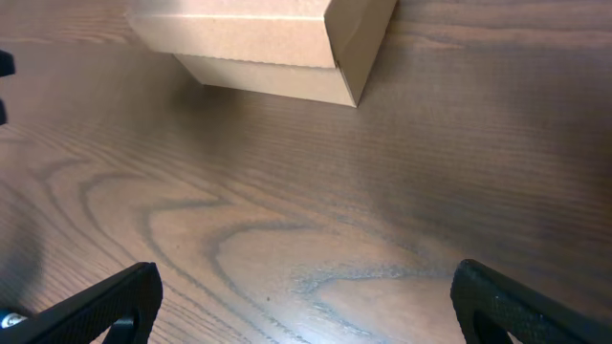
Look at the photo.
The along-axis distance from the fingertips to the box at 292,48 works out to 158 mm.
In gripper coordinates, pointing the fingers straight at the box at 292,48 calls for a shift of 9 mm left and 59 mm up.
